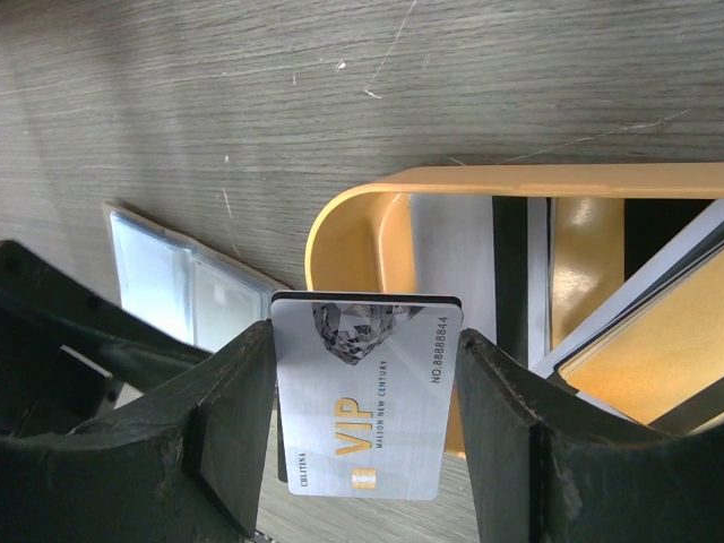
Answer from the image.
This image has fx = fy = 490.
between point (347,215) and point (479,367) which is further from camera point (347,215)
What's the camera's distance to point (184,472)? 7.4 cm
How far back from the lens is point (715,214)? 12.7 cm
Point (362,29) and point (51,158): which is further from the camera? point (51,158)
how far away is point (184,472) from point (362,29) 17.1 cm
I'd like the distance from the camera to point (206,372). 10.5 cm
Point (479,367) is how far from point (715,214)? 7.9 cm
